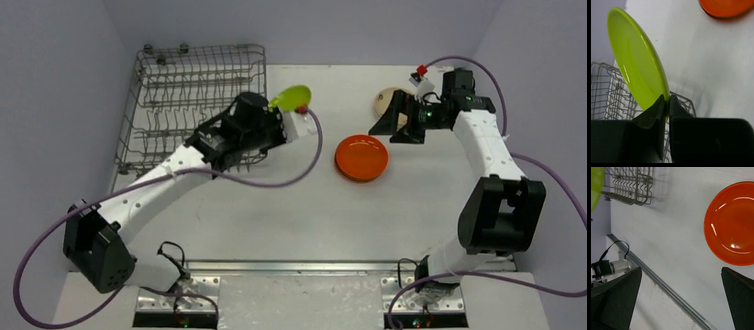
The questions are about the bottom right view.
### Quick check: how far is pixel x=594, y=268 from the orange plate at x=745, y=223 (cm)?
59.8 centimeters

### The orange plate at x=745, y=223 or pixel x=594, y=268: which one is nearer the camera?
The orange plate at x=745, y=223

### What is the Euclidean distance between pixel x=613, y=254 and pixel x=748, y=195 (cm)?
80.9 centimeters

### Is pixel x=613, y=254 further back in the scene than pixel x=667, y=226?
Yes

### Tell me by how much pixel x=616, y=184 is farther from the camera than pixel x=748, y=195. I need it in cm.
43.1 centimeters

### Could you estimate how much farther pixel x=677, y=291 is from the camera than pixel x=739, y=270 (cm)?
17.7 centimeters

